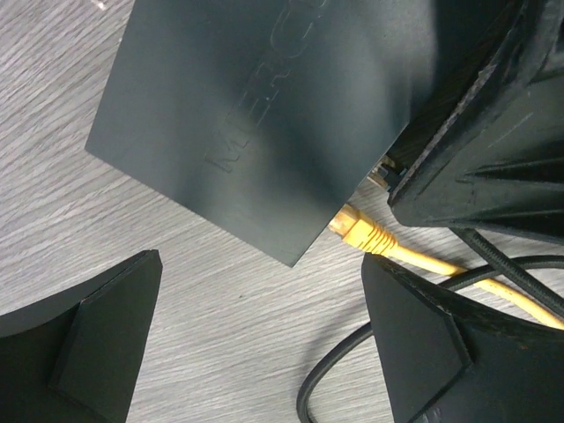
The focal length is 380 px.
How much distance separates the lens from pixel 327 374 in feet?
0.773

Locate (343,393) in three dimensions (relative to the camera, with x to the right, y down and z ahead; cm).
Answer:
(3.9, 11.6, 24.4)

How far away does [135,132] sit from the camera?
14.4cm

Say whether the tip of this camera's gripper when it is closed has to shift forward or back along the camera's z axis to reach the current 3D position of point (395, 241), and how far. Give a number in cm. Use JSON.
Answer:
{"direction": "forward", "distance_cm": 2.9}

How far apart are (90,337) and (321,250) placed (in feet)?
0.401

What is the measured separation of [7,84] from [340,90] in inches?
5.83

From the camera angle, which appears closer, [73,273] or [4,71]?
[4,71]

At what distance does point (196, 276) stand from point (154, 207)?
4.6 cm

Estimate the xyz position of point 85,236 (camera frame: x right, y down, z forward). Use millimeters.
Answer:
(-107, 14, 202)

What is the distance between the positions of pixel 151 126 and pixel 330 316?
0.137 meters

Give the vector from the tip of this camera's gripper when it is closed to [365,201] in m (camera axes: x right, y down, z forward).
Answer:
(0.047, -0.023, 0.027)

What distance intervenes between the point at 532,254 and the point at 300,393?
15.2cm

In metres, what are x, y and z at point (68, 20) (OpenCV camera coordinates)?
(-0.087, -0.077, 0.150)

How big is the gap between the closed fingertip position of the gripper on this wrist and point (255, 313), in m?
0.079

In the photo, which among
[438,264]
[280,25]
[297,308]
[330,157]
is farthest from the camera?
[297,308]

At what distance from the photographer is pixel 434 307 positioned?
8.9cm

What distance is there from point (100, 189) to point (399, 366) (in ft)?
0.512

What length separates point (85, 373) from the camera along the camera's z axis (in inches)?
3.38

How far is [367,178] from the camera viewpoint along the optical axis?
16.9 centimetres

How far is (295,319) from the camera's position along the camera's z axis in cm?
21.6

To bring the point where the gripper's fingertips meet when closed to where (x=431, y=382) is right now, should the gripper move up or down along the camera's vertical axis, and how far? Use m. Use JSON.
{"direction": "down", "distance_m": 0.021}

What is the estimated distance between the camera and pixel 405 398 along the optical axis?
0.106 meters

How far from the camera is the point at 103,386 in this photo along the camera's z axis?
9.5 centimetres

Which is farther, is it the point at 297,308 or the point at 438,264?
the point at 297,308

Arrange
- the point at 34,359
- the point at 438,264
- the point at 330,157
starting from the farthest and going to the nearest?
the point at 438,264 → the point at 330,157 → the point at 34,359

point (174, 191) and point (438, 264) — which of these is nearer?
point (174, 191)

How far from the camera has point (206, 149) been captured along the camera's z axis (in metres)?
0.144
